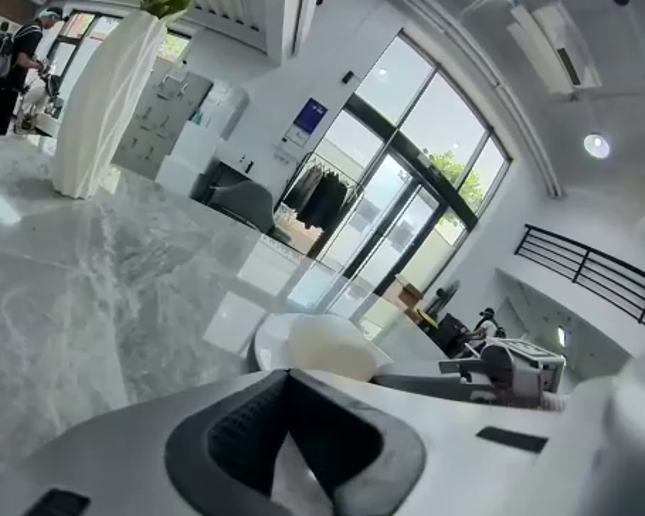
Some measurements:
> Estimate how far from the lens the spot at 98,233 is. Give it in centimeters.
13.9 cm
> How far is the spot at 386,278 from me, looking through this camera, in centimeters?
414.0 cm
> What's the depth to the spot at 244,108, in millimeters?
2418 mm
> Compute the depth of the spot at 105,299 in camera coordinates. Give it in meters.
0.101 m
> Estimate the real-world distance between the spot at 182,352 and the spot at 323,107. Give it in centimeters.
338.2 cm
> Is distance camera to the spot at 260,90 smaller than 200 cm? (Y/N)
N
